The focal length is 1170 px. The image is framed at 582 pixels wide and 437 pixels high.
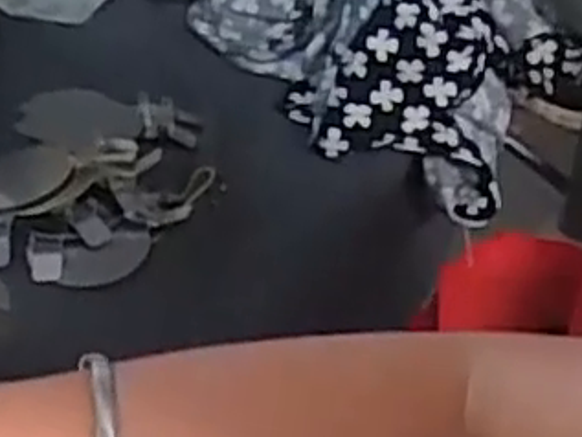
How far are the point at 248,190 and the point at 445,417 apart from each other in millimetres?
296

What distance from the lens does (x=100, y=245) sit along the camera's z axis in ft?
1.78

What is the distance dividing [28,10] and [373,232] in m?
0.26

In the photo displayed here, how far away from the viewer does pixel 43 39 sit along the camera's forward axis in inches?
27.11

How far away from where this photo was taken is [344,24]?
633 millimetres

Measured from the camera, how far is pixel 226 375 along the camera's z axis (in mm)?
361

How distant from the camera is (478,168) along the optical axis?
65.2 cm

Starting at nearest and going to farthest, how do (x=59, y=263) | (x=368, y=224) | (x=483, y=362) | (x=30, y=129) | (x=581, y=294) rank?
(x=483, y=362) < (x=59, y=263) < (x=30, y=129) < (x=368, y=224) < (x=581, y=294)

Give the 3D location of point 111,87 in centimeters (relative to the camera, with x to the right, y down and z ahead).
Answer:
(-10.2, -7.5, 65.6)

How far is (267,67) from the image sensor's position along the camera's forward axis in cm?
70.2

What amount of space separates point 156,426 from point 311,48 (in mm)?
367

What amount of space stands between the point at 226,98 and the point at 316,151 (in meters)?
0.08

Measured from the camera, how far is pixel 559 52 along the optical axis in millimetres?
674

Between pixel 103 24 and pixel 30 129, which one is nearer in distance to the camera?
pixel 30 129

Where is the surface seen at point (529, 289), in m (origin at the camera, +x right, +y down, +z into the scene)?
(0.192, 0.057, 0.954)

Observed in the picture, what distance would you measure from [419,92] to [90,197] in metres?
0.18

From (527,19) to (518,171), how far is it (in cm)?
47.8

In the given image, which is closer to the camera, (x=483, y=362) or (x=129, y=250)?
(x=483, y=362)

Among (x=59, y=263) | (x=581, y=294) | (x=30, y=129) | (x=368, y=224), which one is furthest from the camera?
(x=581, y=294)

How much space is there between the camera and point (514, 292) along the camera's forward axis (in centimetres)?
95.2

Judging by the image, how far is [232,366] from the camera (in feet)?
1.20

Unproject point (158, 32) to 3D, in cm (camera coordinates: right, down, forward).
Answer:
(-8.3, -11.7, 72.6)
